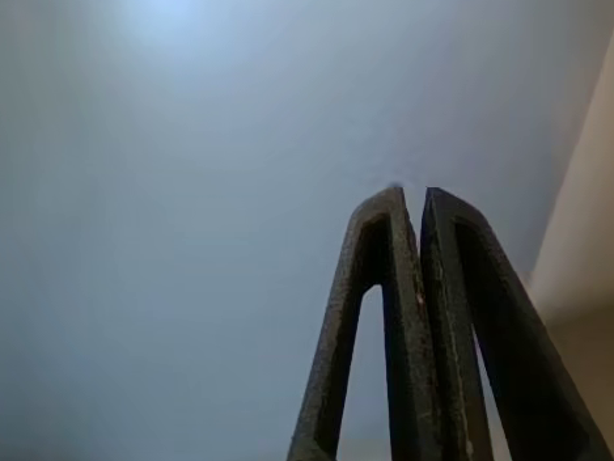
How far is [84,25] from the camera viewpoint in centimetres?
51.0

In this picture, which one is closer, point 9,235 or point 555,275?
point 9,235

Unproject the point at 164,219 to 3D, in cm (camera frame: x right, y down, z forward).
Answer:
(-11.0, -0.8, 65.3)

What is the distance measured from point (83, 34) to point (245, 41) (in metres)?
0.101

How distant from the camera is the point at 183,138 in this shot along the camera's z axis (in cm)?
59.6

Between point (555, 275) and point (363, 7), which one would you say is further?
point (555, 275)

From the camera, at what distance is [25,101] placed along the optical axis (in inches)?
21.19

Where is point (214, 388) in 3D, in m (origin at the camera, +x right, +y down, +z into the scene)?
(-0.094, 0.160, 0.856)

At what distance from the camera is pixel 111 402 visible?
0.823 metres

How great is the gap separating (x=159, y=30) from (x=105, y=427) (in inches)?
18.60

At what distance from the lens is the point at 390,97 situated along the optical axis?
0.623 metres

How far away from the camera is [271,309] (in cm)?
78.4

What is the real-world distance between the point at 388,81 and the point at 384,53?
28 millimetres

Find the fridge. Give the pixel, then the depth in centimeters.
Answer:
(134,202), 62.9 centimeters

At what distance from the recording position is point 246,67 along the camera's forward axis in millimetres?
566

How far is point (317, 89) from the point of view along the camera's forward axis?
597 mm

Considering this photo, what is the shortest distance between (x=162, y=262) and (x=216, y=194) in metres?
0.082
